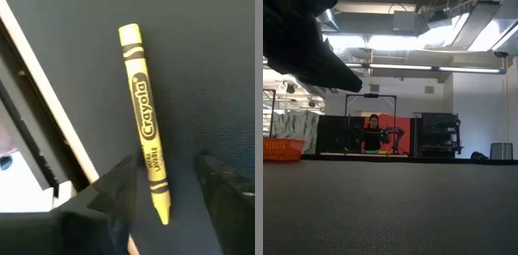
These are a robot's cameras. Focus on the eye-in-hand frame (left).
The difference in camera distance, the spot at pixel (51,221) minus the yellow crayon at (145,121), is -5.8 centimeters.
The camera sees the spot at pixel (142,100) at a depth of 9.2 centimeters.
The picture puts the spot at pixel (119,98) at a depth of 11.3 centimeters.
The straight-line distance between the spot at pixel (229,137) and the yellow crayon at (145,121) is 3.9 centimeters.
